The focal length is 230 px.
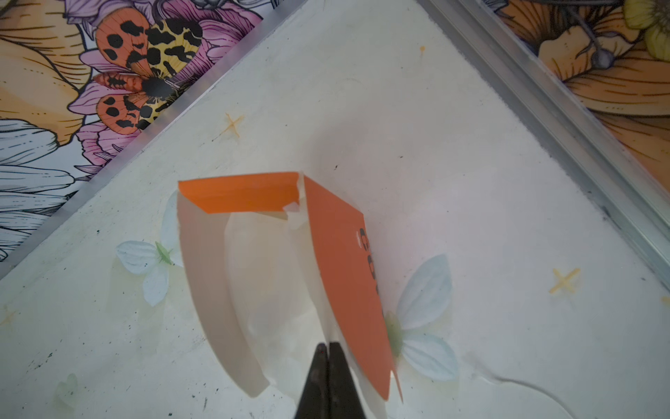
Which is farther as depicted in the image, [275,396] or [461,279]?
[275,396]

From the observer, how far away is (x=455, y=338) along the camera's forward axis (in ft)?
0.583

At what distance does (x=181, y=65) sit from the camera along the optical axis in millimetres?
265

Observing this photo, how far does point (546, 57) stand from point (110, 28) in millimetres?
396

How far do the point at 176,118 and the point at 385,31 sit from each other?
23.6 cm

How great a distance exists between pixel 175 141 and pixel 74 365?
26.5 cm

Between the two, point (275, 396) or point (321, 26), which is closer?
point (275, 396)

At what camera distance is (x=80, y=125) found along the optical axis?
256 mm

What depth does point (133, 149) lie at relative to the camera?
0.285 metres

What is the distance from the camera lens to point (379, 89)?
21.0cm

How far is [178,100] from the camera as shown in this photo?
0.281m

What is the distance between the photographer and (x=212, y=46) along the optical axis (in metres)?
0.267

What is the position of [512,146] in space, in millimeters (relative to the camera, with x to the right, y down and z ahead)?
(142, -54, 181)

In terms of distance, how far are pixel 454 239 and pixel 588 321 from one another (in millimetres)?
97

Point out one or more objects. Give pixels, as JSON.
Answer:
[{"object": "white coffee filter", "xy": [276, 301]}]

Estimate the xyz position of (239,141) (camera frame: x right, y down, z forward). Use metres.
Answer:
(-0.091, -0.077, 0.241)

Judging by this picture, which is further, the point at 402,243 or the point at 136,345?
the point at 136,345

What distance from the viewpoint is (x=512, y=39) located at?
233 millimetres
